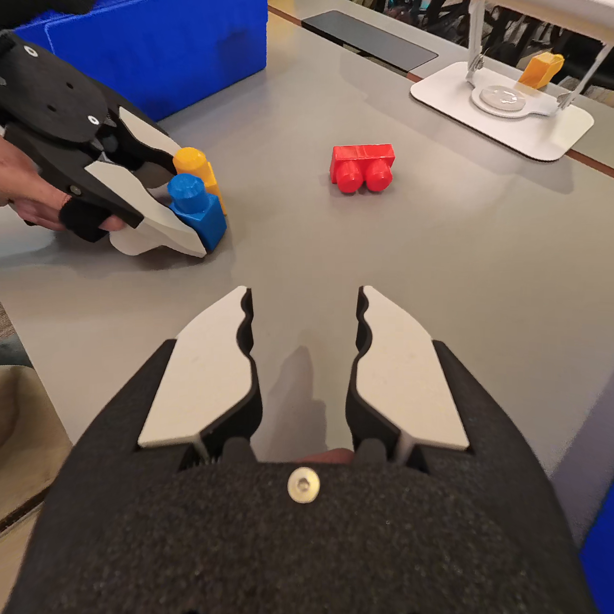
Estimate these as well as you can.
1. Quick one: depth of the point at [119, 286]?
A: 22.3 cm B: 10.6 cm
A: 22.3 cm
2. Quick one: depth of the point at [389, 524]?
A: 4.4 cm B: 9.1 cm C: 38.3 cm D: 18.6 cm
A: 4.4 cm
3. Quick one: depth of the point at [587, 110]?
A: 17.8 cm B: 8.2 cm C: 3.8 cm D: 38.5 cm
D: 38.5 cm
